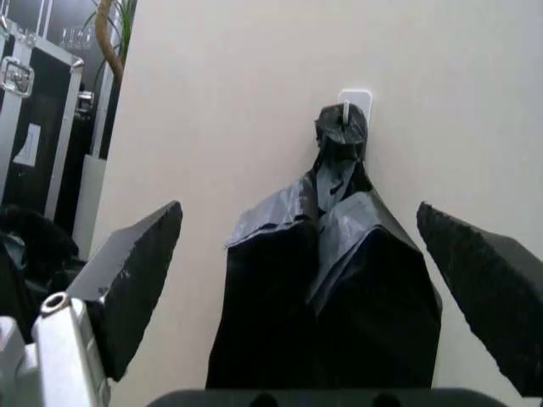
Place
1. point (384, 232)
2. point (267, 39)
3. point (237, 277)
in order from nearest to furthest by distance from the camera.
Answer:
point (384, 232) < point (237, 277) < point (267, 39)

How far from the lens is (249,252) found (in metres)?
0.34

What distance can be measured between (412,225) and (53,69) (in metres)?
1.25

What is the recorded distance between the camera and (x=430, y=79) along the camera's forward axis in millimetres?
362

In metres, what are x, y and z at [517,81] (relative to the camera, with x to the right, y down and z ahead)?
(0.291, -0.109, 0.317)

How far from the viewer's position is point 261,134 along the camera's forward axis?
48.3 centimetres

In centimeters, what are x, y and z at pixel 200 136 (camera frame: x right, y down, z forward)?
(-13.5, -10.5, 55.3)

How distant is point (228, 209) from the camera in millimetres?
499

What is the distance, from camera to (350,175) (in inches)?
13.81

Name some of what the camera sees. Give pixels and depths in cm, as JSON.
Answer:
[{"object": "white hook", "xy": [357, 101], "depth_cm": 40.3}]

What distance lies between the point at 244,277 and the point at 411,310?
193 millimetres

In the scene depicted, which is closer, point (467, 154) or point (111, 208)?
point (467, 154)

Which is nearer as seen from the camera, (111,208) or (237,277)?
(237,277)

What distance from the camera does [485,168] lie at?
322 millimetres

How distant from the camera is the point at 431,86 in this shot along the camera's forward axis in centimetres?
36.0

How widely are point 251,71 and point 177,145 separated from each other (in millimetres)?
199

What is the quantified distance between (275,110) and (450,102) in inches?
10.04

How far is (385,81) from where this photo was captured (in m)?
0.39
